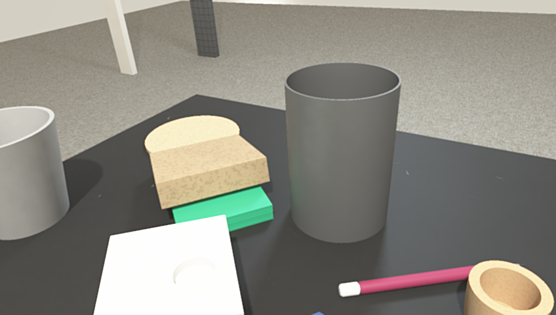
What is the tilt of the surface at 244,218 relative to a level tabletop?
90°

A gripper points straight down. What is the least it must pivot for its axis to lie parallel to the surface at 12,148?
9°

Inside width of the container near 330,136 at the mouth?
0.069 metres

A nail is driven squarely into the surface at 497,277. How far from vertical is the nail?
88°

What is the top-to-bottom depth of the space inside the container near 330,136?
0.095 metres

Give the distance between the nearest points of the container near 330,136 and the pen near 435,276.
0.038 metres

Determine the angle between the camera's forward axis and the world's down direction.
60°

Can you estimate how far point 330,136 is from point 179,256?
0.107 metres

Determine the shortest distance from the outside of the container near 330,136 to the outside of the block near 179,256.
0.052 metres

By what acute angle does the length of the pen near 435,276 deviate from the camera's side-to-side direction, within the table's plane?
7°

